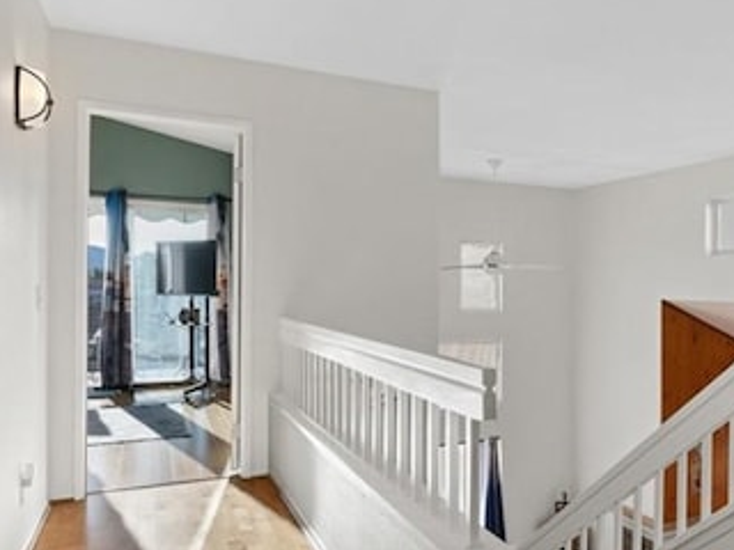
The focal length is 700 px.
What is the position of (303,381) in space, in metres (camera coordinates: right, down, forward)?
(-0.28, 0.52, 3.57)

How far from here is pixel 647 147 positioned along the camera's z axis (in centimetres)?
566

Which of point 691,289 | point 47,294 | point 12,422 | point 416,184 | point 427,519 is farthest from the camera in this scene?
point 691,289

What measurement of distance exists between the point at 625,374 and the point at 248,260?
15.9 feet

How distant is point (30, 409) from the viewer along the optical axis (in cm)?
316

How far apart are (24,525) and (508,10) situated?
284 cm

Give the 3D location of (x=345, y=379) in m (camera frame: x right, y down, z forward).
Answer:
(-0.07, 0.42, 2.89)

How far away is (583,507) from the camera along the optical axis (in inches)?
110

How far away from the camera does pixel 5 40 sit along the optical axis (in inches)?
103

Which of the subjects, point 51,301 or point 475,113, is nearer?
point 51,301

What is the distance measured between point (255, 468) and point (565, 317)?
209 inches

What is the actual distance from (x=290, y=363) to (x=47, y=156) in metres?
1.50

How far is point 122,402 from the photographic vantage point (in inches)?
253

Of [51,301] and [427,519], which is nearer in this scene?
[427,519]

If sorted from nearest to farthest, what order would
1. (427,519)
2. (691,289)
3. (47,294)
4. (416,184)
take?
(427,519) → (47,294) → (416,184) → (691,289)

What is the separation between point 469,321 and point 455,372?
6221 millimetres

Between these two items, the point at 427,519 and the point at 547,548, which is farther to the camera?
the point at 547,548

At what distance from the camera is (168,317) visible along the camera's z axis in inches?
287

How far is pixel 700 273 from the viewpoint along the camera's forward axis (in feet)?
20.1

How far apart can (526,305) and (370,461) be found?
19.5ft

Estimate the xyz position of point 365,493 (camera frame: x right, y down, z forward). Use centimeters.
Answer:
(1, 70, 228)

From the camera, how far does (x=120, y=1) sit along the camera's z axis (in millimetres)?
3307

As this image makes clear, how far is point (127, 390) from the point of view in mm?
6863
